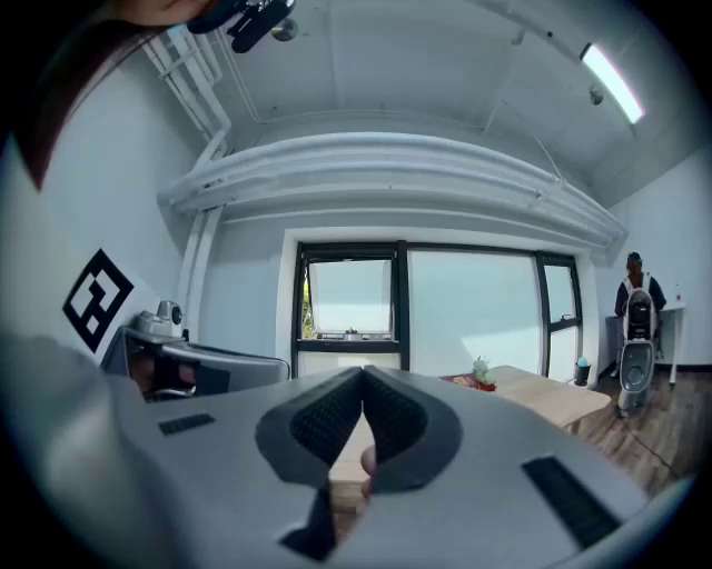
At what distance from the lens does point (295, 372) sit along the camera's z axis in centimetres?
125.5

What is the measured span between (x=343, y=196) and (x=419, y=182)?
0.56 metres

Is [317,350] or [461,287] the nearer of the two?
[317,350]

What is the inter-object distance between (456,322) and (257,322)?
163.1cm

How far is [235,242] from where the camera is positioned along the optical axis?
121.9 cm

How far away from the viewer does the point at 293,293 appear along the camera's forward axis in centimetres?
135.6

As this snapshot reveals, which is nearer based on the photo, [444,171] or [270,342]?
[444,171]

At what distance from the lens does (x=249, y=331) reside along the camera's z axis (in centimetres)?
106.4

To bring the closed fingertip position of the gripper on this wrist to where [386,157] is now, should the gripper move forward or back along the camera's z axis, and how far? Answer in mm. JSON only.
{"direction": "forward", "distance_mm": 729}

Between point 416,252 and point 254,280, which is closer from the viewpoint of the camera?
point 254,280

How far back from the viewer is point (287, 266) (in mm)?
1264

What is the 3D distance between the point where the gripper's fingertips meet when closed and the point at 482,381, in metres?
0.93

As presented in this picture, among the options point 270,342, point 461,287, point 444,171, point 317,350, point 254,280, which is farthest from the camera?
point 461,287

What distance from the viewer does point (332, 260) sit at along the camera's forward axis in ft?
4.73

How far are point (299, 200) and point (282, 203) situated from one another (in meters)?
0.17

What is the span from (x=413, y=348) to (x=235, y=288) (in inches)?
60.44

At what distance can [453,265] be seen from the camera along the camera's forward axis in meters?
1.47

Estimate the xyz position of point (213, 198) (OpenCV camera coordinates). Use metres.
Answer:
(-1.129, -0.648, 0.963)

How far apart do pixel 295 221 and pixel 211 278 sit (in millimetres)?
884

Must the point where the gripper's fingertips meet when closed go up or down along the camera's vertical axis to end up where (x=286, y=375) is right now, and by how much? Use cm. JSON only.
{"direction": "down", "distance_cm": 2.1}

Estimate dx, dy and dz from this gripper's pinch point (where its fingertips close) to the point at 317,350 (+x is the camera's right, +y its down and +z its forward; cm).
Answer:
(-34.3, 50.8, 119.7)

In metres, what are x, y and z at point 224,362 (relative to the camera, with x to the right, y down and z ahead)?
(-0.089, 0.052, 0.086)

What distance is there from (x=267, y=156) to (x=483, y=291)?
201.5cm

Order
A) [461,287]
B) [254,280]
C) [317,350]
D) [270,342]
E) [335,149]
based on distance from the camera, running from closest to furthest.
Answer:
[335,149]
[270,342]
[254,280]
[317,350]
[461,287]

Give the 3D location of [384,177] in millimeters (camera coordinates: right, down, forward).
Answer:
(150, -654, 936)

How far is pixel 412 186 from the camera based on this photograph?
100.3 centimetres

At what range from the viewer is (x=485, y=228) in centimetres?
116.6
